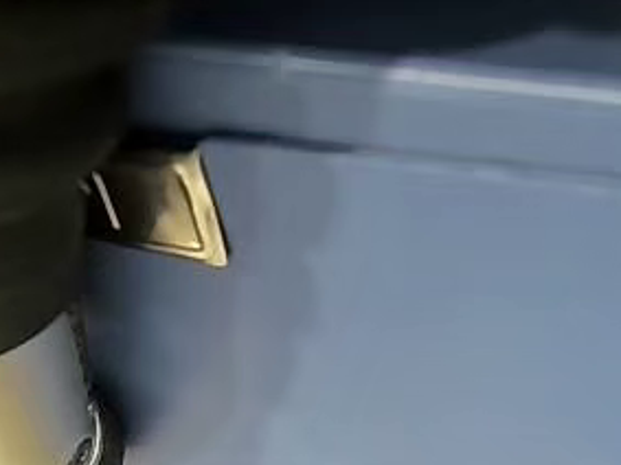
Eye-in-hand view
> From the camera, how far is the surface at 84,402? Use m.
Roughly 0.098 metres
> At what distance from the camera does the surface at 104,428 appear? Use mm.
Roughly 107 millimetres
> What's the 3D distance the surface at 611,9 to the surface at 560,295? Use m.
Roughly 0.032 metres
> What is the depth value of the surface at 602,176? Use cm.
Roughly 7.7 centimetres
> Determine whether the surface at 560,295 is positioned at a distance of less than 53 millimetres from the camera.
No
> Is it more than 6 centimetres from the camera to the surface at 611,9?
Yes
